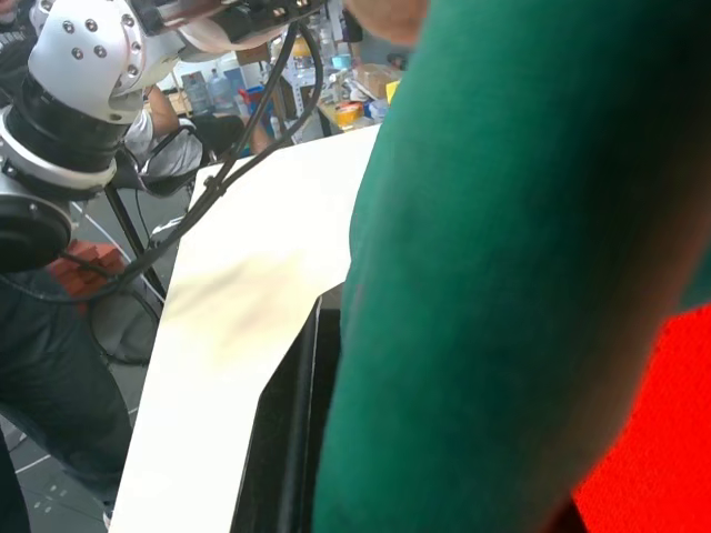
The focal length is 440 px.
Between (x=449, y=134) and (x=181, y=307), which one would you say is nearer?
(x=449, y=134)

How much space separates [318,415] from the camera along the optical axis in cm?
6.3

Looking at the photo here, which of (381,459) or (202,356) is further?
(202,356)

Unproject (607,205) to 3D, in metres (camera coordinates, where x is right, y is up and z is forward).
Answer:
(0.027, 0.006, 0.046)

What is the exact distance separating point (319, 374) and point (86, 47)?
0.730ft

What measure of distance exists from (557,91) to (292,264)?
0.344 meters

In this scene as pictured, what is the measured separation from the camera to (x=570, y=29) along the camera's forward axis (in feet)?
0.150

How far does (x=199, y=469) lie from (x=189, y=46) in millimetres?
220

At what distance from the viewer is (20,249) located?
260 millimetres

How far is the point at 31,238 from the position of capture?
0.842 ft

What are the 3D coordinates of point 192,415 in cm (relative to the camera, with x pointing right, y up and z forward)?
(-9.5, -9.0, 26.3)

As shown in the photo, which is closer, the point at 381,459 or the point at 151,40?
the point at 381,459

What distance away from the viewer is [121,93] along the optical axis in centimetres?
22.5

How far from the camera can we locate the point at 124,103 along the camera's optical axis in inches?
9.14

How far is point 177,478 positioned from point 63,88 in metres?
0.209

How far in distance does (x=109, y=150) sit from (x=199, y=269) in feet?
0.564

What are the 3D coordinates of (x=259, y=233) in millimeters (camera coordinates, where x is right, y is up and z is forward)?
(-91, 33, 442)

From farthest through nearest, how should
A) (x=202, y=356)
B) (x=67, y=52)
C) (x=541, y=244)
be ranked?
(x=202, y=356) > (x=67, y=52) > (x=541, y=244)

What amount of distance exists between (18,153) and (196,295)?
17.1 centimetres

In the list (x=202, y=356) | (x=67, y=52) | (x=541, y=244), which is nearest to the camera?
(x=541, y=244)

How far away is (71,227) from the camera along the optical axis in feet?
0.886

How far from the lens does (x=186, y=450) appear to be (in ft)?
0.796

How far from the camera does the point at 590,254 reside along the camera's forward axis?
1.84 inches
